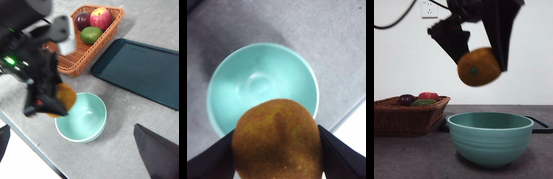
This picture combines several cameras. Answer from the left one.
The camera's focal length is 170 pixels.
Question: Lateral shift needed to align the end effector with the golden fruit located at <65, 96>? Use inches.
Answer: 0.5 inches to the left.

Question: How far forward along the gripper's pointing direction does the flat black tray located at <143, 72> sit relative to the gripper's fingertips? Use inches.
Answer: Around 12.7 inches.

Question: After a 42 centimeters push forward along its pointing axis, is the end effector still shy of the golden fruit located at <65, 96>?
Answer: No.

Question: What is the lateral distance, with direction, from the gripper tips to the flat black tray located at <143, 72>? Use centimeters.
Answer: 18.8 centimeters to the right.

